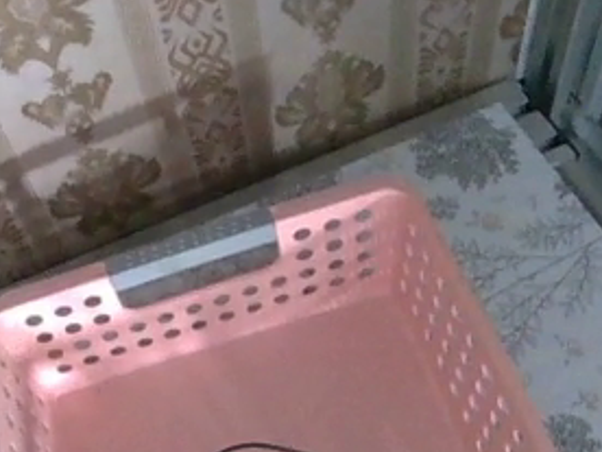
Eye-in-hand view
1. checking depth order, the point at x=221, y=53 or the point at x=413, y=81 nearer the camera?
the point at x=221, y=53
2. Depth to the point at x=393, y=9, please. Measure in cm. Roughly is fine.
about 49 centimetres
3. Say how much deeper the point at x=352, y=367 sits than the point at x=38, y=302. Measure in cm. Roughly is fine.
about 6 centimetres
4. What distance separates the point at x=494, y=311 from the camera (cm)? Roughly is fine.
about 46 centimetres
